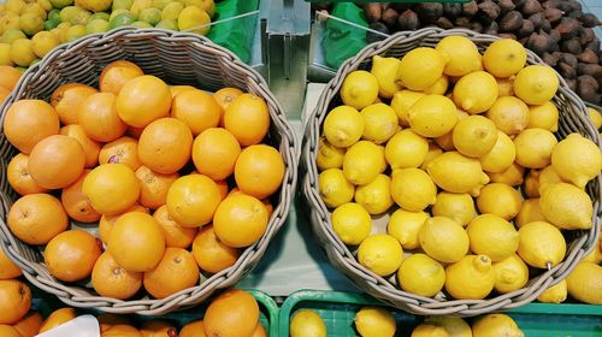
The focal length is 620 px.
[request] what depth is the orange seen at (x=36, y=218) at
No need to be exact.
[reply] approx. 79cm
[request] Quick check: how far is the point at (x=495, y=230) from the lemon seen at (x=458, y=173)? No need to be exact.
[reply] approx. 9cm
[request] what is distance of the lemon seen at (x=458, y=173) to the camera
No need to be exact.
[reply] approx. 83cm
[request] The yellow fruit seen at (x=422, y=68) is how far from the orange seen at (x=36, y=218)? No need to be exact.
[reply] approx. 54cm
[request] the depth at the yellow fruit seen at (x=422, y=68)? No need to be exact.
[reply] approx. 84cm
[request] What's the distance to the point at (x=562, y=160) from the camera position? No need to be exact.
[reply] approx. 82cm
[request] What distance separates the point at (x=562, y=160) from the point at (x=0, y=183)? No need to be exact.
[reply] approx. 75cm
